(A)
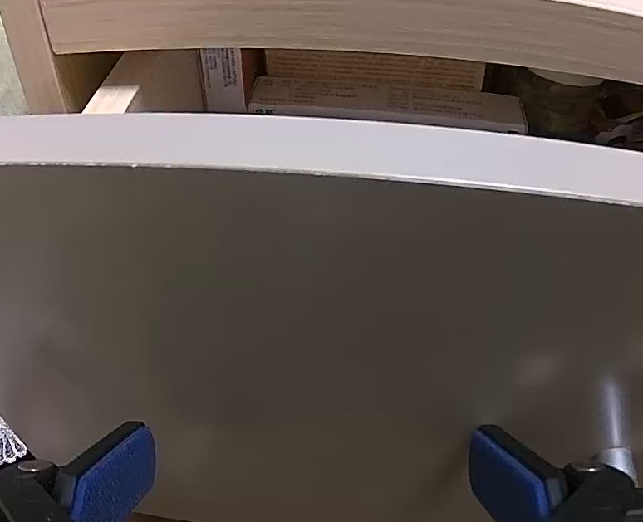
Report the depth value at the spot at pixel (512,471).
approximately 0.112 m
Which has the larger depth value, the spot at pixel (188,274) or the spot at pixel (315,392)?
the spot at pixel (315,392)
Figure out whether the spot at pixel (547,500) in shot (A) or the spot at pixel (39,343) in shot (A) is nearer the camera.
the spot at pixel (547,500) in shot (A)
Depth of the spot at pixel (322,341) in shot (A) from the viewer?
approximately 0.126 m
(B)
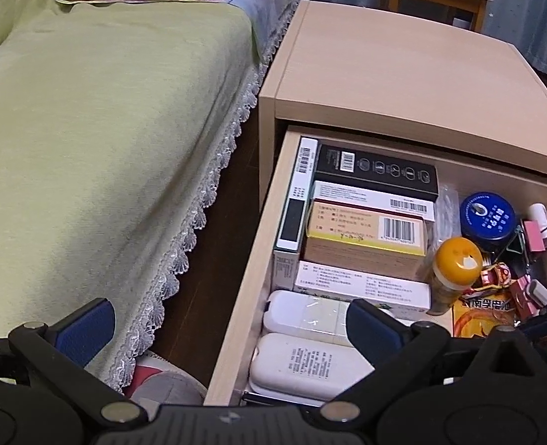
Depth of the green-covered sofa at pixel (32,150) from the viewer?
approximately 0.391 m
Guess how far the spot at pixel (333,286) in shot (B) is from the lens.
approximately 0.320 m
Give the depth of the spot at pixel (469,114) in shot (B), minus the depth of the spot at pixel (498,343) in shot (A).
0.232 m
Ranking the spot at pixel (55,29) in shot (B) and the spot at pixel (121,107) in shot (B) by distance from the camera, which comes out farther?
the spot at pixel (55,29) in shot (B)
